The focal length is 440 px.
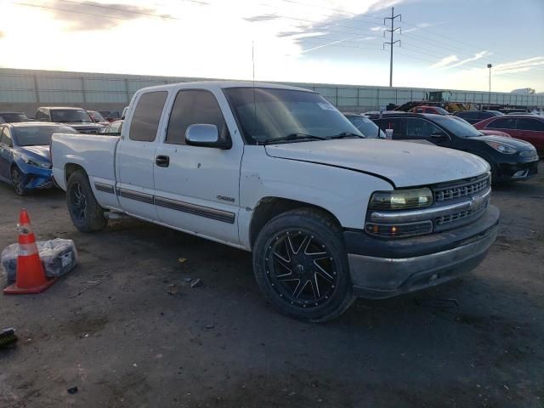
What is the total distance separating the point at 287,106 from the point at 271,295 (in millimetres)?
1904

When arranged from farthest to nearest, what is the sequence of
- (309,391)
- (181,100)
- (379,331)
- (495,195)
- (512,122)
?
1. (512,122)
2. (495,195)
3. (181,100)
4. (379,331)
5. (309,391)

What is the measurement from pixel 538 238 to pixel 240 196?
4.48 meters

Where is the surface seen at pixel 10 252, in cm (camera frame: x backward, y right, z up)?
(-459, -275, -51)

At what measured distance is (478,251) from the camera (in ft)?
11.6

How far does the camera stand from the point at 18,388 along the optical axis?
280 cm

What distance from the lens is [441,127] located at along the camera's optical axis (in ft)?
33.1

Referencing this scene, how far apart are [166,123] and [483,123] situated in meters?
13.4

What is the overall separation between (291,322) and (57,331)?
1.89m

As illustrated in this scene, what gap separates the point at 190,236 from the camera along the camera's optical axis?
6078 mm

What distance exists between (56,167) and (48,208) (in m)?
1.89

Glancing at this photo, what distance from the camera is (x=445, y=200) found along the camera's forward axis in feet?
10.8

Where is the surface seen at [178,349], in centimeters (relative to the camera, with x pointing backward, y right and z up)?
(-322, -70, -108)

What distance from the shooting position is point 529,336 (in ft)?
11.1

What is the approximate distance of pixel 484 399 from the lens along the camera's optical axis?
2658 millimetres

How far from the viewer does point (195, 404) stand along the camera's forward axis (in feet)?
8.62

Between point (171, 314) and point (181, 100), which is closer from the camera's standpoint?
point (171, 314)

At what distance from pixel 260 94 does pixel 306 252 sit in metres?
1.76

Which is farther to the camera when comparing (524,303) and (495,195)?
(495,195)

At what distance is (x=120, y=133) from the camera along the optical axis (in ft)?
18.5

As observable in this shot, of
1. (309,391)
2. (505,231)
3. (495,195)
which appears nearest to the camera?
(309,391)

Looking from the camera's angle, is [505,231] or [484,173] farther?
[505,231]

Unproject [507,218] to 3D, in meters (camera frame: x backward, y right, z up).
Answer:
(-7.11, 3.85, -0.24)
